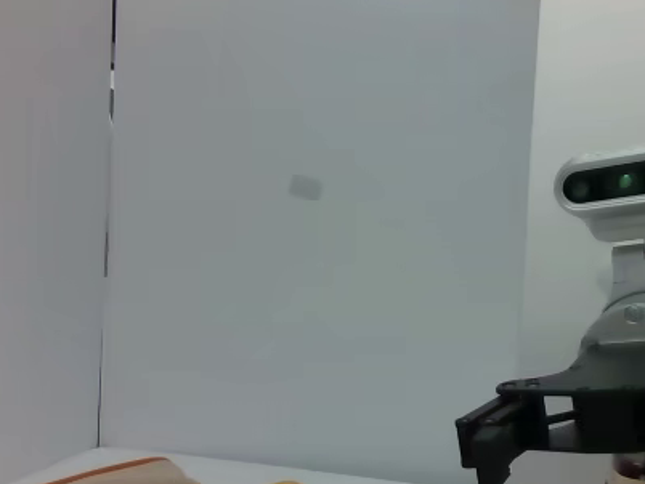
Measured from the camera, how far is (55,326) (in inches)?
31.53

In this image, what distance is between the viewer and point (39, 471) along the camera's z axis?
797 millimetres

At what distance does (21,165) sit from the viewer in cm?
74.2

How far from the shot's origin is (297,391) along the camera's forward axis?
0.829 meters

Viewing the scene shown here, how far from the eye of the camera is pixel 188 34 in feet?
2.746

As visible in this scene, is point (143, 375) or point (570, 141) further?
point (570, 141)

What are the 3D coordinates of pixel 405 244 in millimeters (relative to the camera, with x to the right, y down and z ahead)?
(67, 2, 800)

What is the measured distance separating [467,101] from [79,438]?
44.0cm

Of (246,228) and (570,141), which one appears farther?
(570,141)

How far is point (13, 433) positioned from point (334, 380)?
0.262m

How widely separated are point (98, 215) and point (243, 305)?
149 millimetres

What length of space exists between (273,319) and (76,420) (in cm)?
19.5

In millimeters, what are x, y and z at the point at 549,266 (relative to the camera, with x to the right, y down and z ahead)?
(402, 45, 1749)

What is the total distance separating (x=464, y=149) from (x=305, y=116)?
0.438 feet

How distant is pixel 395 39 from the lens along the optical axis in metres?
0.795

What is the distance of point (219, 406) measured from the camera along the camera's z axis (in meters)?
0.846

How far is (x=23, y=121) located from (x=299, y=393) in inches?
12.41

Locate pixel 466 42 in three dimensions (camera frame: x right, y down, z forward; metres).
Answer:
(0.113, -0.157, 0.784)

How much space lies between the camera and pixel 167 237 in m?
0.850

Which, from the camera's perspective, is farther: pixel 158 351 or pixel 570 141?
pixel 570 141

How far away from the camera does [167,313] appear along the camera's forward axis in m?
0.853
